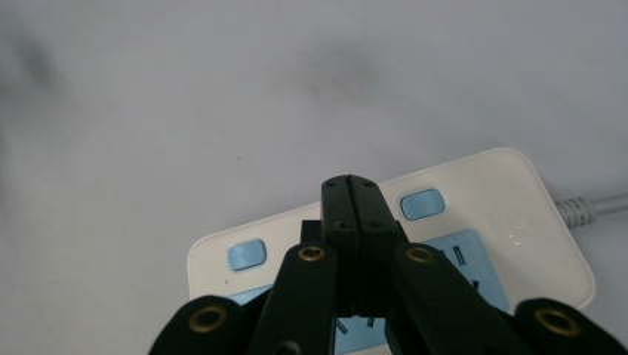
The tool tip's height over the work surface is 0.065 meters.
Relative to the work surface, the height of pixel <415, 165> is 0.000 meters.
